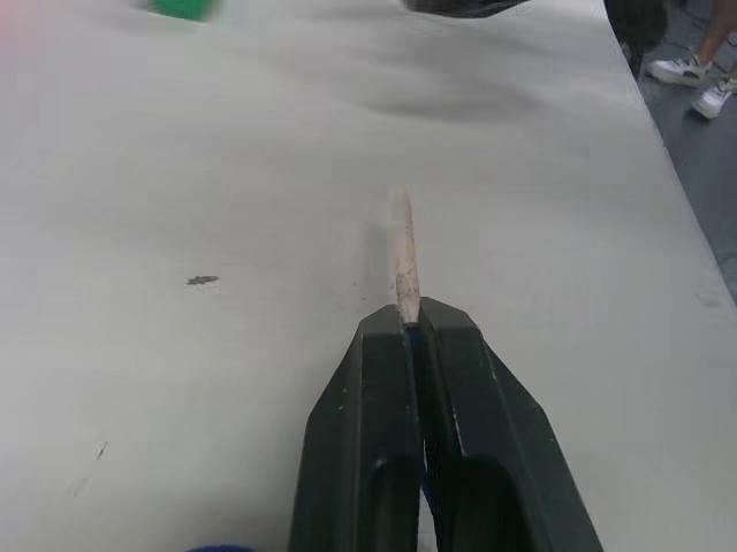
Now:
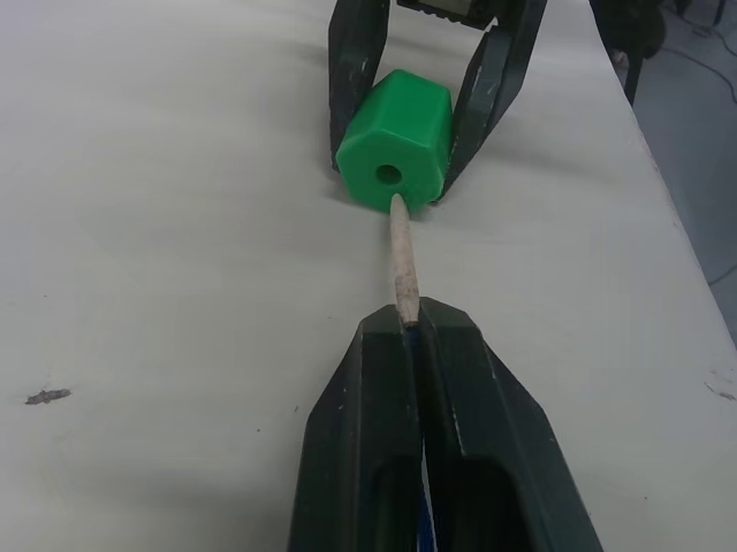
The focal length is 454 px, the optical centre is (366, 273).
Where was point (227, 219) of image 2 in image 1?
[311, 159]
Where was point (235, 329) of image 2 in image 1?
[330, 242]
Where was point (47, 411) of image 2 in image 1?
[193, 296]
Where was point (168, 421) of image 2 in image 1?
[288, 306]
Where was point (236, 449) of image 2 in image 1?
[343, 326]
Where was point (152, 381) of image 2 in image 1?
[270, 278]
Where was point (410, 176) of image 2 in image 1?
moved
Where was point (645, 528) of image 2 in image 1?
[660, 392]
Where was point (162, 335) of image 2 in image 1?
[273, 245]
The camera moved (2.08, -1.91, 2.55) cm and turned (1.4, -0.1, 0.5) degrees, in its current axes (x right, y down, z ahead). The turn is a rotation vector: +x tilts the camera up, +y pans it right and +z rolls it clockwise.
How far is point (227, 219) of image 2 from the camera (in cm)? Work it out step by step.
Same point in image 1: (311, 159)
Lens distortion: small
With the camera's turn undone = (311, 159) rotated by (-1.4, 0.1, -0.5) degrees = (311, 171)
Disparity in x = 311 - 227 = 84 px
Pixels from centre = 311 - 366 = -55 px
Depth = (focal length * move right - pixels from centre * move ahead) / disparity = (454 * 2.08 - (-55) * 2.55) / 84 = (944.32 - (-140.25)) / 84 = 1084.57 / 84 = 12.9 cm
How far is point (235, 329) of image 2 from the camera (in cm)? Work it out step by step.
Same point in image 1: (330, 242)
Lens distortion: small
With the camera's turn undone = (330, 242) rotated by (-1.4, 0.1, -0.5) degrees = (331, 253)
Disparity in x = 331 - 235 = 96 px
Pixels from centre = 331 - 366 = -35 px
Depth = (focal length * move right - pixels from centre * move ahead) / disparity = (454 * 2.08 - (-35) * 2.55) / 96 = (944.32 - (-89.25)) / 96 = 1033.57 / 96 = 10.8 cm
